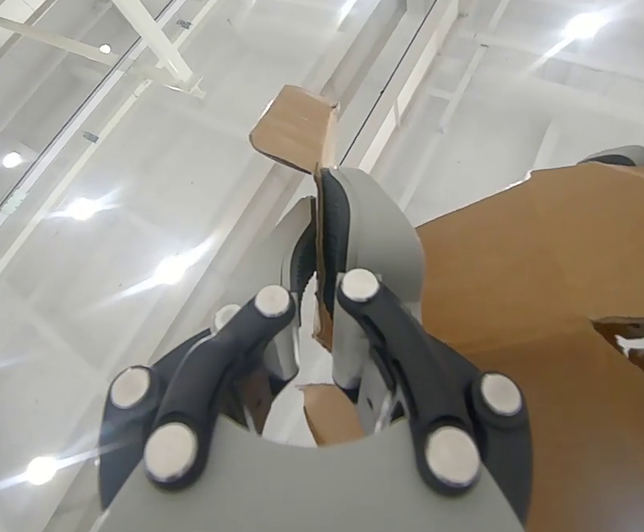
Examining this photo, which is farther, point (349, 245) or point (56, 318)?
point (56, 318)

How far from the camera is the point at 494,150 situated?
4.213m

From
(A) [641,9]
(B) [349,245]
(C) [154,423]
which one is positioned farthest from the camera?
(A) [641,9]

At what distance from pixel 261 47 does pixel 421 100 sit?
221.7 centimetres

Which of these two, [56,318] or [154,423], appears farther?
[56,318]

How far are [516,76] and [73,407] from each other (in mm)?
6088

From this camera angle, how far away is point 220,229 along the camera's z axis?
14.546 feet

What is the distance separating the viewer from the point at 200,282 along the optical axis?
14.801 ft

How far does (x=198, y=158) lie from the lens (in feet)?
14.745

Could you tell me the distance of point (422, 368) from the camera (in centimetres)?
7.8

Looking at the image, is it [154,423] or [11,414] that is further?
[11,414]

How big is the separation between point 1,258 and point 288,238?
512.8cm

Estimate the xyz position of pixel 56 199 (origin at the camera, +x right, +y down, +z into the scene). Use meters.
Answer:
(-3.048, -0.733, 4.189)

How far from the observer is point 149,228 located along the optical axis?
438.8 centimetres

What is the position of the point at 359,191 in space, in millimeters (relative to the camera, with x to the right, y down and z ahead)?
(12, -21, 108)

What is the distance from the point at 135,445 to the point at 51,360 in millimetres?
5015

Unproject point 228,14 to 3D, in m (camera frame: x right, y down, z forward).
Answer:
(-1.250, -3.466, 4.746)

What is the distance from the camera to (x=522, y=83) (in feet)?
13.557

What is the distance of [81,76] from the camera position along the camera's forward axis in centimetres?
437.0

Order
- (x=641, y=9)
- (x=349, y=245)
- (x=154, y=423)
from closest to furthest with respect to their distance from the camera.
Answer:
(x=154, y=423) → (x=349, y=245) → (x=641, y=9)

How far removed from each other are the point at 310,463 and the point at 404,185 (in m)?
4.776

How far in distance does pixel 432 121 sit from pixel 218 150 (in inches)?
104.64

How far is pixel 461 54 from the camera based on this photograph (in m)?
4.477
